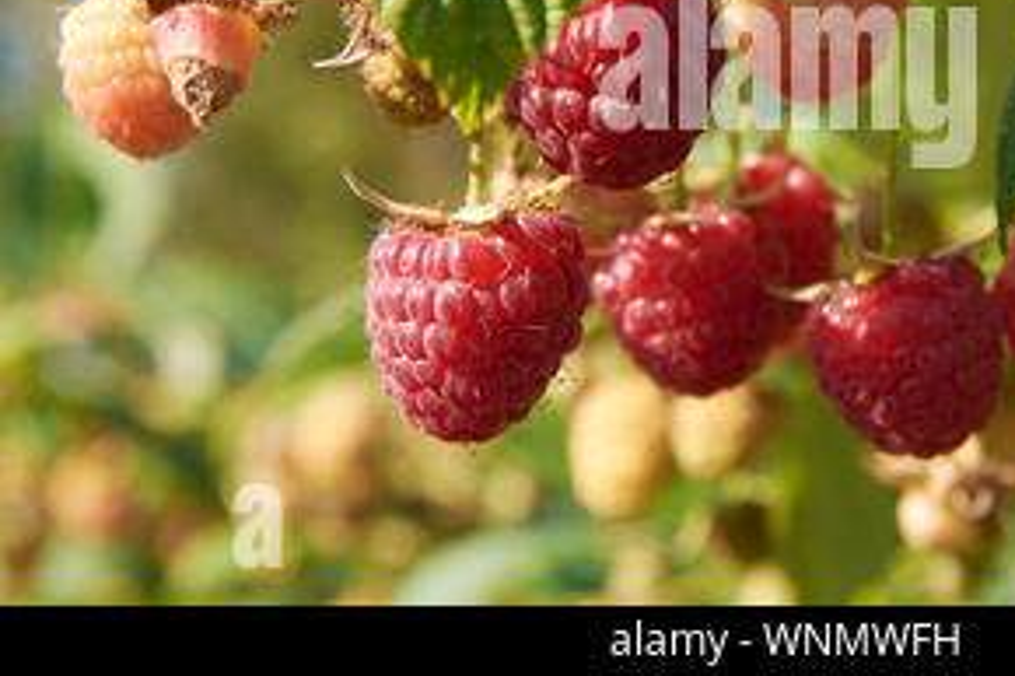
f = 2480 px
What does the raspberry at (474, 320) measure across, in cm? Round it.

2

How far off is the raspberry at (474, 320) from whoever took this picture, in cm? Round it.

24

